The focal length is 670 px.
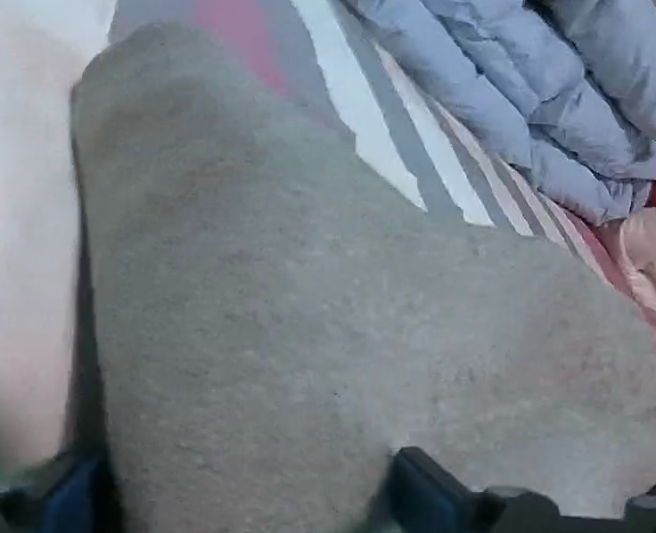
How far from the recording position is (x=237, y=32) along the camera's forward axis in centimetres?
31.2

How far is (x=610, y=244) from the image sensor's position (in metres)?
0.88

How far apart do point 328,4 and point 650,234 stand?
0.57m

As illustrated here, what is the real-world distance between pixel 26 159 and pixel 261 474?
92mm

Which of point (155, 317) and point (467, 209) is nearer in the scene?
point (155, 317)

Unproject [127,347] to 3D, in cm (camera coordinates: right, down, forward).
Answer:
(-4.0, 1.6, 12.7)

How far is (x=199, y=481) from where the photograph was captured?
114 millimetres

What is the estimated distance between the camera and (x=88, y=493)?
10.8cm

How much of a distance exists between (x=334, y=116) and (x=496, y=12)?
37.6cm

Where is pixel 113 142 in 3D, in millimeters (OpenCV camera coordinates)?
(-54, -32, 161)

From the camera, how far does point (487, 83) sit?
654 millimetres

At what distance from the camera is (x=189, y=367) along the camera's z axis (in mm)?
125

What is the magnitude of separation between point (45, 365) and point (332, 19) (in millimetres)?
453

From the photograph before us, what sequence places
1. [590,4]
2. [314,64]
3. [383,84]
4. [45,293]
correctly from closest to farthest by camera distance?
1. [45,293]
2. [314,64]
3. [383,84]
4. [590,4]

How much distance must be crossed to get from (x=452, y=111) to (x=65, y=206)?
0.52m

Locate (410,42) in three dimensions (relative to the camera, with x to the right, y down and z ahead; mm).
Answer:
(79, -207, 590)

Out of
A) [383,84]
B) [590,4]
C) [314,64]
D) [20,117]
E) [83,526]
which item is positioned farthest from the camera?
[590,4]

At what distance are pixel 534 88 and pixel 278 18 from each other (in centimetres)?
39.0

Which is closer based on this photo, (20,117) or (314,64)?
(20,117)

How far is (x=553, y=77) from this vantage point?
68.3 cm

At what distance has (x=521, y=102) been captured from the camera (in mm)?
690

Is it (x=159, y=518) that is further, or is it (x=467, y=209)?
(x=467, y=209)

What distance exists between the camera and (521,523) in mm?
92
